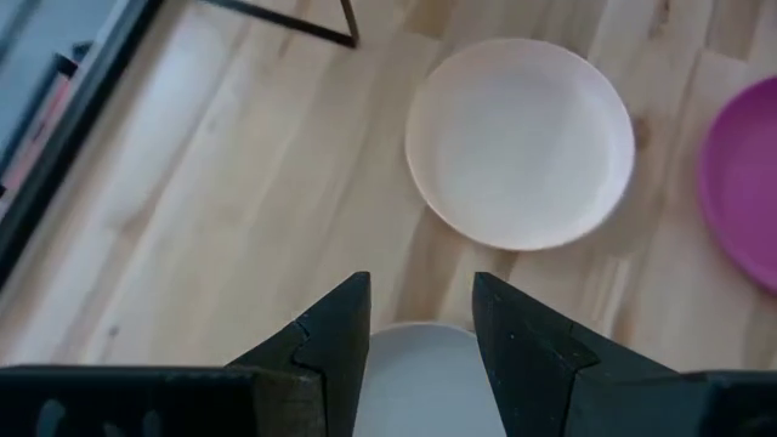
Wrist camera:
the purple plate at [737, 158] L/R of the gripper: right
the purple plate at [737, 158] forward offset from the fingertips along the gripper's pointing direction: 0.23 m
